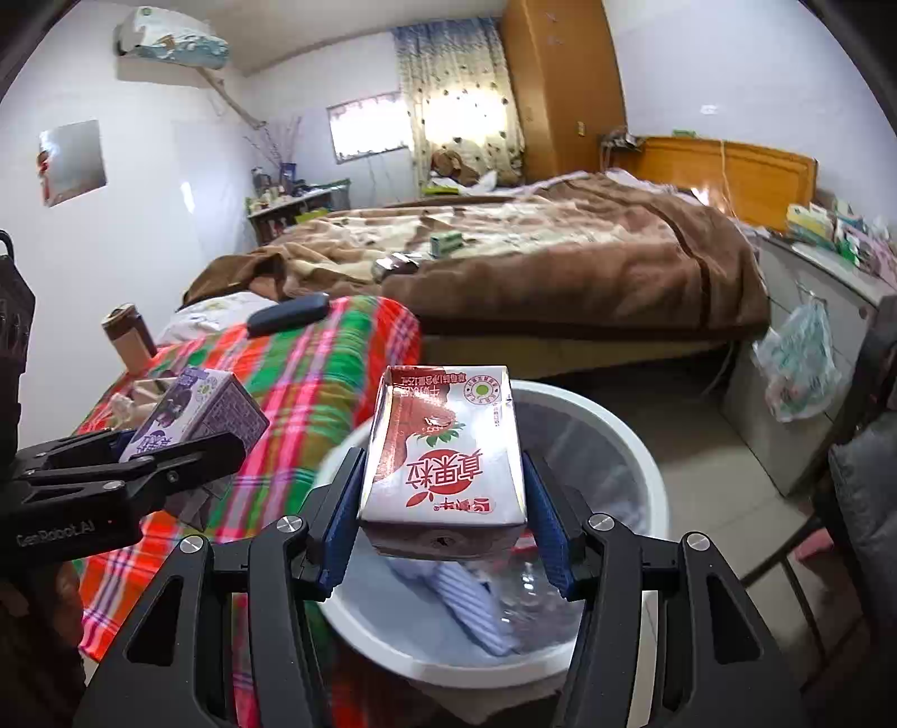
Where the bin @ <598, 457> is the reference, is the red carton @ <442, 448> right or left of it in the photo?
Left
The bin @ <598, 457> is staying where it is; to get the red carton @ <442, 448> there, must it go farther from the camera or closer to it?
Farther
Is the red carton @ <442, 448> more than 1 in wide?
Yes
